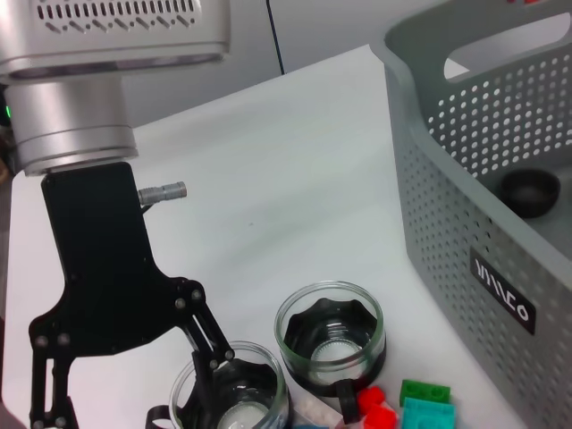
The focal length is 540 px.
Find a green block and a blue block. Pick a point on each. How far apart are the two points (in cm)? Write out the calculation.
Green block: pixel (412, 389), depth ≈ 36.9 cm
Blue block: pixel (422, 415), depth ≈ 35.1 cm
Gap in the image plane ≈ 1.1 cm
Depth gap = 36.9 - 35.1 = 1.8 cm
Total distance = sqrt(gap in the image plane^2 + depth gap^2) = sqrt(1.1^2 + 1.8^2) = 2.1 cm
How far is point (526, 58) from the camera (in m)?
0.434
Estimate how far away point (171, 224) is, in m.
0.582
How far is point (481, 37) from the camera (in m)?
0.410
